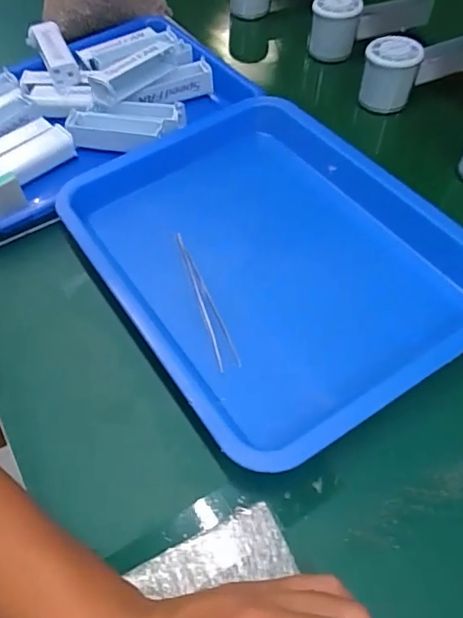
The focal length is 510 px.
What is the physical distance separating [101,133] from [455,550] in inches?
18.63

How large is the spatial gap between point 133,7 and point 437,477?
2.124 feet

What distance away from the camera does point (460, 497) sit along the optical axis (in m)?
0.34

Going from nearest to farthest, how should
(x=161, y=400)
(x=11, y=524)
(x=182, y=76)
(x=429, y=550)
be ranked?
1. (x=11, y=524)
2. (x=429, y=550)
3. (x=161, y=400)
4. (x=182, y=76)

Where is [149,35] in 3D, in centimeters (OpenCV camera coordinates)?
(-10.2, -33.5, 63.1)

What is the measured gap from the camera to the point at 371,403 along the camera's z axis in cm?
34.5

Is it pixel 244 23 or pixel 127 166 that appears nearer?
pixel 127 166

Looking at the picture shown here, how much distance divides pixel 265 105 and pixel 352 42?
8.05 inches

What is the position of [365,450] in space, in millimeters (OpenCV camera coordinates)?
(90, 95, 353)

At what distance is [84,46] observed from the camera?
630 mm

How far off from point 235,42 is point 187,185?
310 mm

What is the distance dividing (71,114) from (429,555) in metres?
0.51

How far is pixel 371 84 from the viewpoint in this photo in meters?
0.58

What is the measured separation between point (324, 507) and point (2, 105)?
52.3cm

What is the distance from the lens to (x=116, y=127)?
1.730 ft

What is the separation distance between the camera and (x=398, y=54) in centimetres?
55.7

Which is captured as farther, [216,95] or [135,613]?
[216,95]

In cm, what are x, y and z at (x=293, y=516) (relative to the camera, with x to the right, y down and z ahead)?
(3.9, 13.4, 33.3)

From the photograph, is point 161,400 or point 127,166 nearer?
point 161,400

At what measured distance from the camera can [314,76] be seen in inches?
26.48

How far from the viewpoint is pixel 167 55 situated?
573 millimetres

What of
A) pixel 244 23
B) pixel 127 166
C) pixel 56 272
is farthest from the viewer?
pixel 244 23

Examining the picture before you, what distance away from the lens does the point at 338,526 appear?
328 mm
